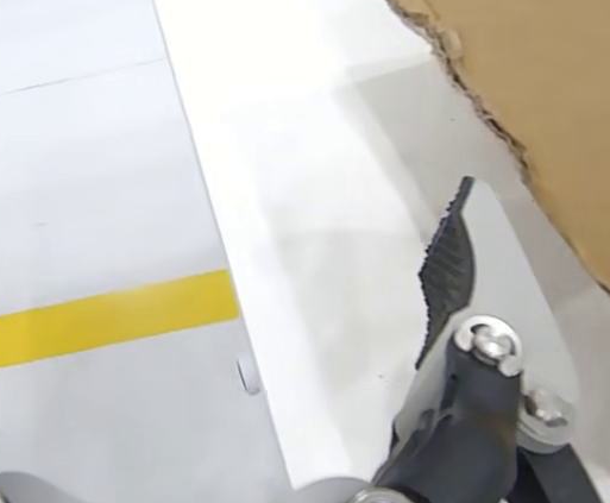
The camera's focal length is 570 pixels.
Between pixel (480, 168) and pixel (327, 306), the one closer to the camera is pixel (327, 306).
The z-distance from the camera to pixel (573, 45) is 18.5 cm.
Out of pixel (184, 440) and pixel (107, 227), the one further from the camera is pixel (107, 227).
